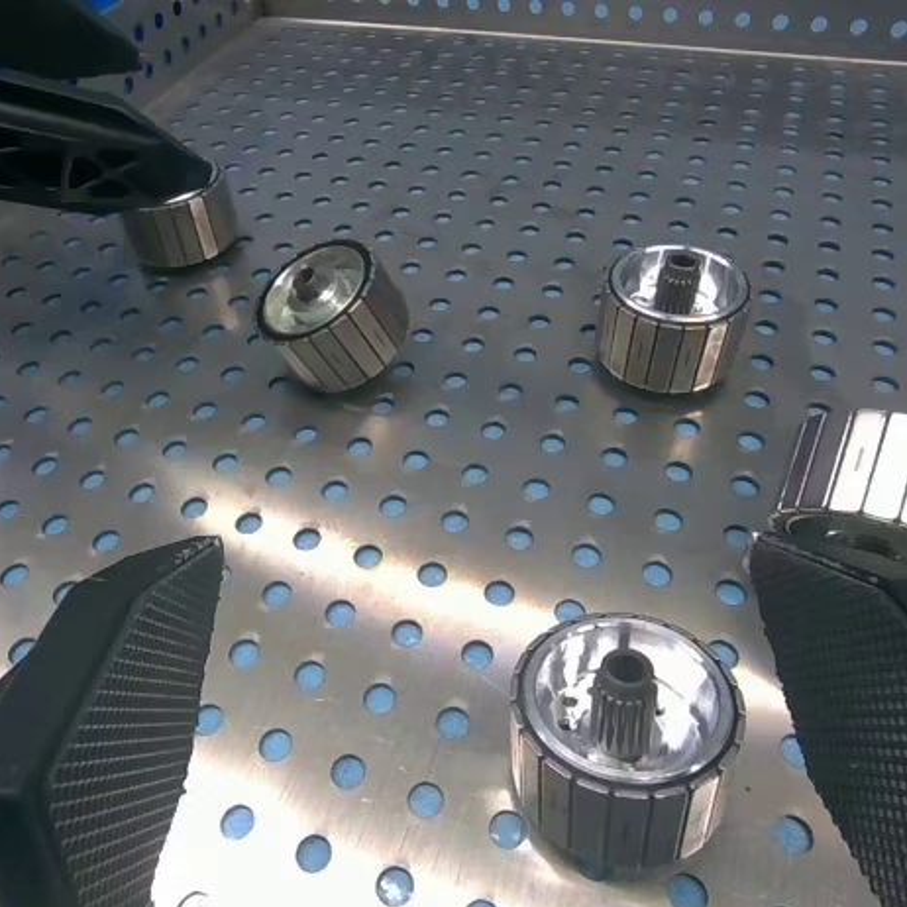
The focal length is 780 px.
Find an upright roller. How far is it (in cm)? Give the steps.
Position in the image: (625, 737)
Endpoints: (627, 615), (627, 874)
Span in pixels = 874 - 615 = 259 px
Actual span ~ 4.3 cm
Depth = focal length * actual span / span in pixels = 780 * 4.3 / 259 = 12.9 cm
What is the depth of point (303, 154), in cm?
33.3
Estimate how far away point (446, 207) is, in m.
0.296
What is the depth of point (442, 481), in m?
0.205
